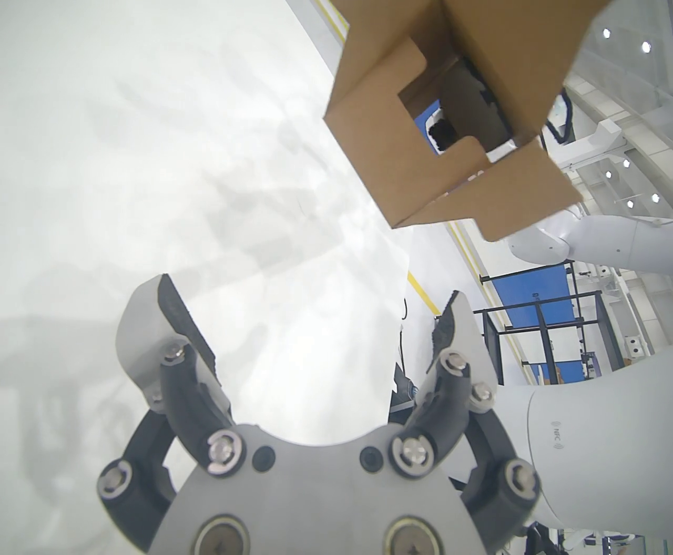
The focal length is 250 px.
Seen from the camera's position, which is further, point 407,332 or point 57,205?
point 407,332

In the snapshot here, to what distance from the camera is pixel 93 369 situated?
0.476 ft

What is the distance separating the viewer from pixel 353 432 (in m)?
0.314

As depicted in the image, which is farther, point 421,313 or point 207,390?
point 421,313

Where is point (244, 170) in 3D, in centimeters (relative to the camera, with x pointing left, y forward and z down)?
(8.4, 27.1, -12.2)

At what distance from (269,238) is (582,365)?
5.100m

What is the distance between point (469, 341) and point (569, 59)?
0.103 metres

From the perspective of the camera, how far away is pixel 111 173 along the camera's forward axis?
0.575 ft

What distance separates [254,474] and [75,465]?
15.7 centimetres

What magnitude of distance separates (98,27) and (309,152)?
25.5 cm

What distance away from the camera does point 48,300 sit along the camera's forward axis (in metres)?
0.136

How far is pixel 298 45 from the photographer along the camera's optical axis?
1.363 feet

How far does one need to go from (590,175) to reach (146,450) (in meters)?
6.937

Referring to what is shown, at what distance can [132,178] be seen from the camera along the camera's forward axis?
18.5 cm

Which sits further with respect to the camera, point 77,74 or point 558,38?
point 77,74

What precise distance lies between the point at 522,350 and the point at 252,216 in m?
4.777

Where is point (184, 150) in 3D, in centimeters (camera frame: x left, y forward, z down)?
(12.4, 22.2, -11.9)

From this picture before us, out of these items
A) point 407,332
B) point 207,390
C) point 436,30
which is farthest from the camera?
point 407,332

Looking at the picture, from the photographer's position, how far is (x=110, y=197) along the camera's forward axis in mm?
171

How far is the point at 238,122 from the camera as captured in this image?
0.912ft

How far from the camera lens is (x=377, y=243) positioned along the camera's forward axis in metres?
0.480

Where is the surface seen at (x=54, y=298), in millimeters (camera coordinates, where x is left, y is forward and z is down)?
(158, 139, 10)

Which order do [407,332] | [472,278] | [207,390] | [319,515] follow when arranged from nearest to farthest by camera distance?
[319,515], [207,390], [407,332], [472,278]
